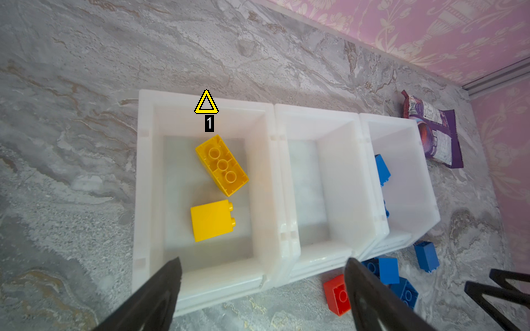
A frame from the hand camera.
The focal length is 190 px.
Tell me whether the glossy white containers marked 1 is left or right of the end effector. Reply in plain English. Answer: From what I can see, left.
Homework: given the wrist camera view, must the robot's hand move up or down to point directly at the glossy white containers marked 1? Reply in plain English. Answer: Up in the wrist-cam view.
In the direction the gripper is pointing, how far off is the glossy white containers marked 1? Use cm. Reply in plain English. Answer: 11 centimetres more.
